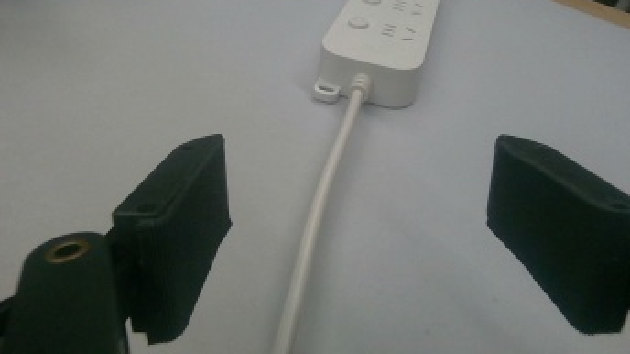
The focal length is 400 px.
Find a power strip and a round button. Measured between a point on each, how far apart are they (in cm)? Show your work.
Power strip: pixel (376, 41), depth ≈ 26.3 cm
Round button: pixel (359, 22), depth ≈ 27.5 cm
Gap in the image plane ≈ 1.8 cm
Depth gap = 27.5 − 26.3 = 1.2 cm
Total distance = √(gap in the image plane² + depth gap²) = √(1.8² + 1.2²) = 2.2 cm
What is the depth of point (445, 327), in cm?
16.2
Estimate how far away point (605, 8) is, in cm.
42.9
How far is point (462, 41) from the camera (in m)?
0.33
